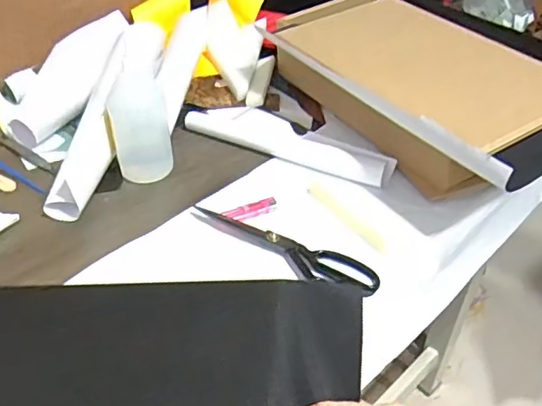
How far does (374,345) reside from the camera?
2.066 ft

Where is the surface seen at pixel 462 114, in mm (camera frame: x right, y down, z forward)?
(252, -117, 727)

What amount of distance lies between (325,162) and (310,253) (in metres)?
0.184

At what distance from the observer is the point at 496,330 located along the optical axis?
4.603 feet

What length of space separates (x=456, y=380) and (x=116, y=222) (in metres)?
0.992

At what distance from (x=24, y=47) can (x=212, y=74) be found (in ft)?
1.038

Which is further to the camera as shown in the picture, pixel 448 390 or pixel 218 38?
pixel 448 390

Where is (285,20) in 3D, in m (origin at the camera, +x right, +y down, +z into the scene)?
(0.024, -0.311, 0.943)

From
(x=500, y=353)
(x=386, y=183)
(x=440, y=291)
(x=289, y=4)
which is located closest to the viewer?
(x=440, y=291)

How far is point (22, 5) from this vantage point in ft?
2.970

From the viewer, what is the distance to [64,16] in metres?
0.955

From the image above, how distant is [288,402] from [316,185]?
504 millimetres

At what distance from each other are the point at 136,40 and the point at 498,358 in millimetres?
1132

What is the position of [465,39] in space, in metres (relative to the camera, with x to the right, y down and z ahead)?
(0.273, -0.230, 0.777)

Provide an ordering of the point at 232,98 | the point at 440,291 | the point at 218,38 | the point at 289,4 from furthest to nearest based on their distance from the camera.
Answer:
the point at 289,4
the point at 218,38
the point at 232,98
the point at 440,291

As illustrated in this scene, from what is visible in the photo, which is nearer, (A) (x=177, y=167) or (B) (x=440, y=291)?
(B) (x=440, y=291)

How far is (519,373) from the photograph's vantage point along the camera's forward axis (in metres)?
1.351

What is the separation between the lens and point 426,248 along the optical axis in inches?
27.66

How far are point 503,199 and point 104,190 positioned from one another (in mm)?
554

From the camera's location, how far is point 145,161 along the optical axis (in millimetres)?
752

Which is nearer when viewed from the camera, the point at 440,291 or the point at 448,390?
the point at 440,291

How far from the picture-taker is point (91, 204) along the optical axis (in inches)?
29.10

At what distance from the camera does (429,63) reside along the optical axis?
2.560ft
